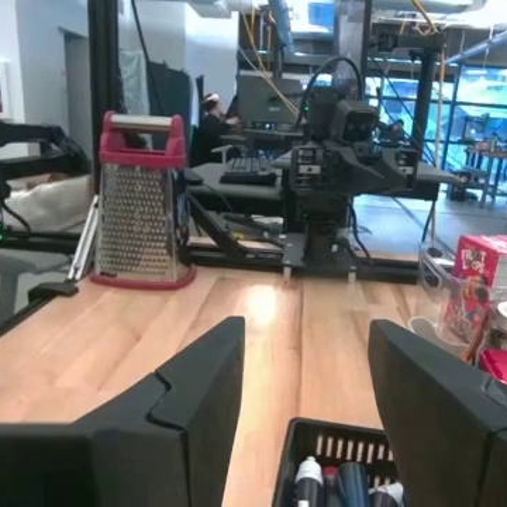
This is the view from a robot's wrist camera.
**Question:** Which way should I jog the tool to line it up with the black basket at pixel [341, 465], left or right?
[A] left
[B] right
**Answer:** B

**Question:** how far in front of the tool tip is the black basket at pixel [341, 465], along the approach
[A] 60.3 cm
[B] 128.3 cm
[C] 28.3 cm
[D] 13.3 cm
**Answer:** D

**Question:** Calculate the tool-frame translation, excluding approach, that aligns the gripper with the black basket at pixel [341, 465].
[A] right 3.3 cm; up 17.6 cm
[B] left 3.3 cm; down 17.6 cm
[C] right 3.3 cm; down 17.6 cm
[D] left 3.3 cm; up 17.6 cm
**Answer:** C

